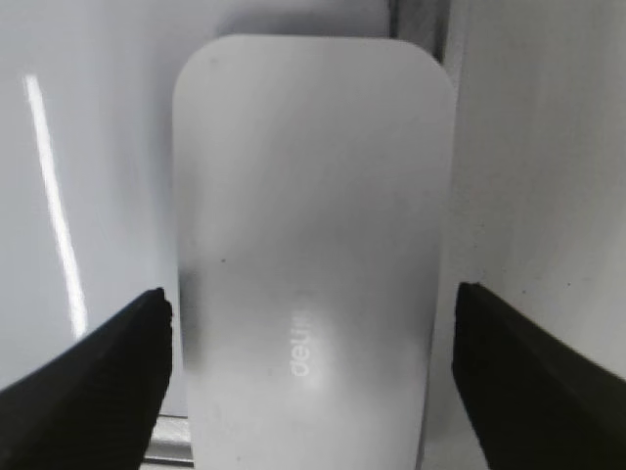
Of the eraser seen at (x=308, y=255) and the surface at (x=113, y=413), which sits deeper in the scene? It's the eraser seen at (x=308, y=255).
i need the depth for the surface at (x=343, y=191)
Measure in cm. It's roughly 10.6 centimeters from the lens.
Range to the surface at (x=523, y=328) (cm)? Close to 9.5 centimeters.
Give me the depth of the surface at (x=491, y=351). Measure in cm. Maybe 9.9 centimeters.
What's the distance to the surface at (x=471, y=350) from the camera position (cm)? I'd estimate 10.9 centimeters.
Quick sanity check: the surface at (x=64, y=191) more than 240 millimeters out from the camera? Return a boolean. False
